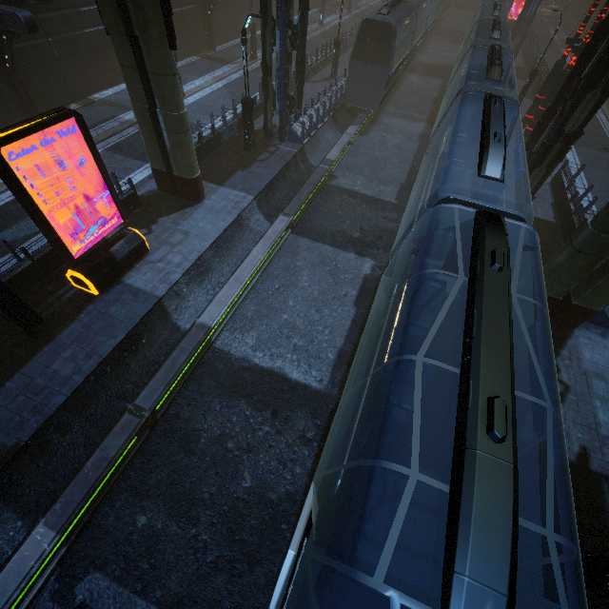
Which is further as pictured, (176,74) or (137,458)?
(176,74)

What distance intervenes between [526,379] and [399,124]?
70.9 ft

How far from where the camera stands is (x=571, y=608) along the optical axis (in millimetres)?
6297

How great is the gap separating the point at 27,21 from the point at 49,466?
17928 millimetres

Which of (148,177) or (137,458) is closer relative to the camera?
(137,458)

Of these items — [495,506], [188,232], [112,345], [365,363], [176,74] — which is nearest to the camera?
[495,506]

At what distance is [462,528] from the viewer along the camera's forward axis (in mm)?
2801

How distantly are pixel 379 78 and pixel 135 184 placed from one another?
55.8 ft

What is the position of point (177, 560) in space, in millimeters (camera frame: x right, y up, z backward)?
(-2966, -5987, -7109)

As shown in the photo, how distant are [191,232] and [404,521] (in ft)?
38.8

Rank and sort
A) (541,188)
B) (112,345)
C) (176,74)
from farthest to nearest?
(541,188) → (176,74) → (112,345)

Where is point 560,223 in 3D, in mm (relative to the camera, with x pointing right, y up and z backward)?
(12495, 3964, -14836)

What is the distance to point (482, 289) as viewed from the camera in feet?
15.0

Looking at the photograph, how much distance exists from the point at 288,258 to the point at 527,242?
35.7 feet

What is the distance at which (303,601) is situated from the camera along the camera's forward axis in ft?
12.1

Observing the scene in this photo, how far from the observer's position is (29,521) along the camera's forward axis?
7.21m

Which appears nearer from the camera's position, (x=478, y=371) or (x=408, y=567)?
(x=478, y=371)

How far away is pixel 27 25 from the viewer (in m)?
13.1

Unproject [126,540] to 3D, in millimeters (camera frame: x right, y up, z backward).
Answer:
(-4255, -5639, -7262)

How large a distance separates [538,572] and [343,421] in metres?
5.50

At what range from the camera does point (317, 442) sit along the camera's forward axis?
29.3 feet

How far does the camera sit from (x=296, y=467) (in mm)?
8492

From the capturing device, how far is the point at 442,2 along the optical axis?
128 ft
